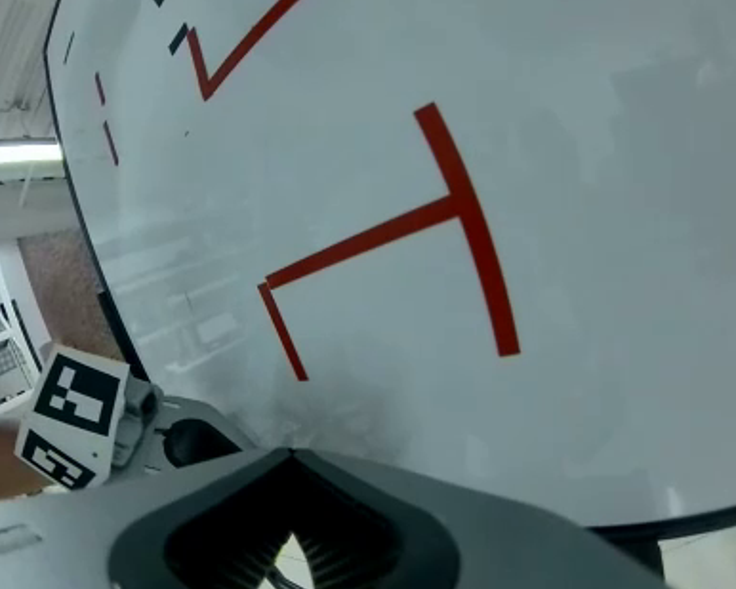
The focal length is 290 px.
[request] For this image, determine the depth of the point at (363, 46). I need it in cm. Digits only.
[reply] 11.9
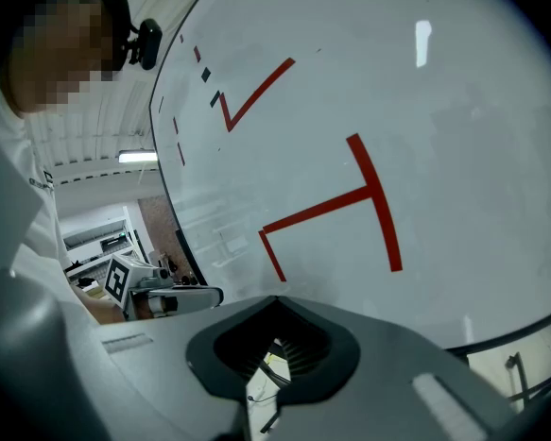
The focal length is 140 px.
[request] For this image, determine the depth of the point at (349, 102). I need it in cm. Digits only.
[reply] 8.7
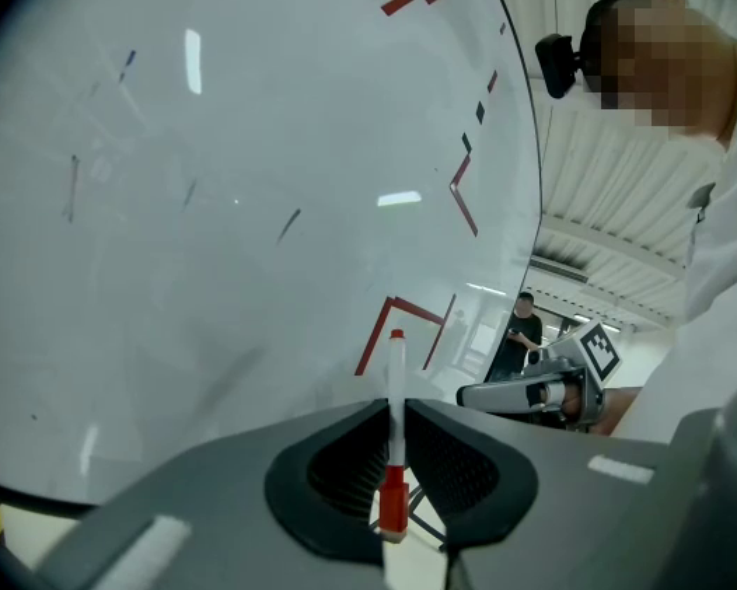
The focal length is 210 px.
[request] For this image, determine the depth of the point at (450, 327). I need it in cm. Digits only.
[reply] 31.8
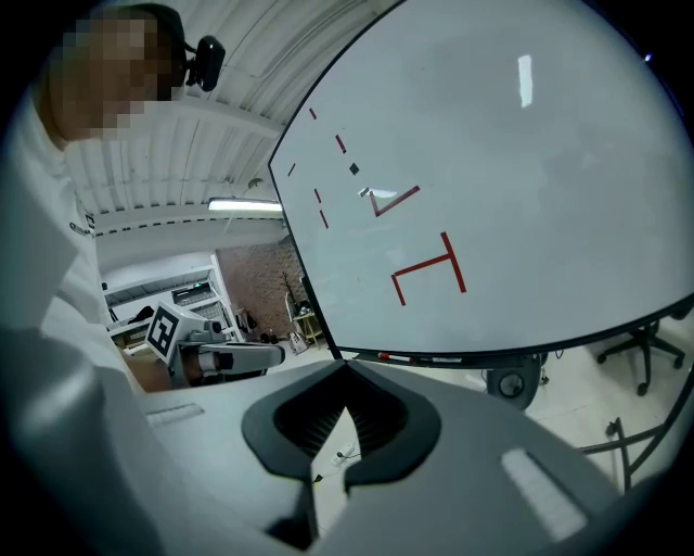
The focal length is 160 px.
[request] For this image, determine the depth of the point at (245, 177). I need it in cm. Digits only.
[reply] 194.2
